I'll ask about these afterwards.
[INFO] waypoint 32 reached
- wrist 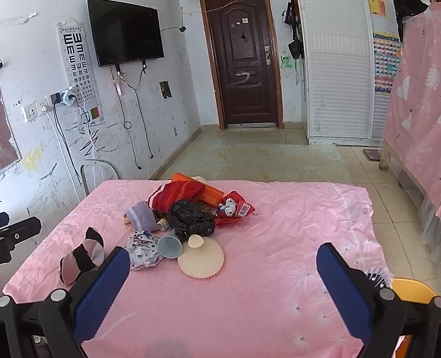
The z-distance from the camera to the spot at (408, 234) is 1.05 metres.
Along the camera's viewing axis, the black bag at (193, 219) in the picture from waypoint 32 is 0.30 metres out.
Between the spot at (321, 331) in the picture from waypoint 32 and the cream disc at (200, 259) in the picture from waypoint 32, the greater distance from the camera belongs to the cream disc at (200, 259) in the picture from waypoint 32.
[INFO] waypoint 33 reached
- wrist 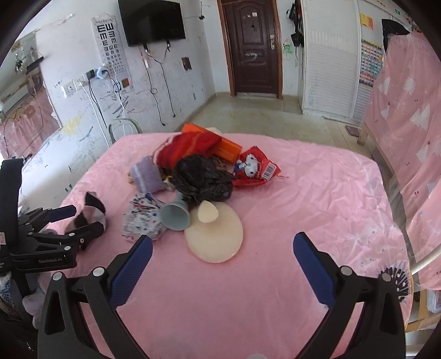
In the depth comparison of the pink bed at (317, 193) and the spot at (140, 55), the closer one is the pink bed at (317, 193).
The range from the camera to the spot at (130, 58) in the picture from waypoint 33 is 0.93 metres.
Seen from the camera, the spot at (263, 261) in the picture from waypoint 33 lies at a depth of 0.15 metres.
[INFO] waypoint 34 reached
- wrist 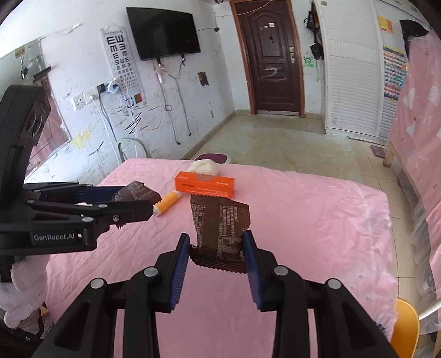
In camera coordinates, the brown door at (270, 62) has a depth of 2.29 metres.
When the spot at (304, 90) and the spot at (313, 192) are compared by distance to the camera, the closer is the spot at (313, 192).
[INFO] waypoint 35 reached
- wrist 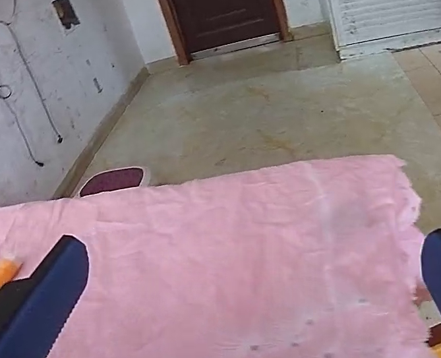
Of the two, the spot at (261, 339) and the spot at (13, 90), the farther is the spot at (13, 90).
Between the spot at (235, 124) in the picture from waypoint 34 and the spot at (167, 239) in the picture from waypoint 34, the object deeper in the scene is the spot at (235, 124) in the picture from waypoint 34.
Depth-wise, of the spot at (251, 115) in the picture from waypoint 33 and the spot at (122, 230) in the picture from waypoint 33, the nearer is the spot at (122, 230) in the picture from waypoint 33.
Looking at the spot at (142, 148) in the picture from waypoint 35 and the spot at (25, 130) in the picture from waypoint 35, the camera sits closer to the spot at (25, 130) in the picture from waypoint 35.
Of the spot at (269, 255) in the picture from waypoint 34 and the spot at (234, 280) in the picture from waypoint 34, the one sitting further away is the spot at (234, 280) in the picture from waypoint 34.
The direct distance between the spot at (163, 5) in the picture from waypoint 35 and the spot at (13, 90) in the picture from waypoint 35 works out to 1.56 metres.
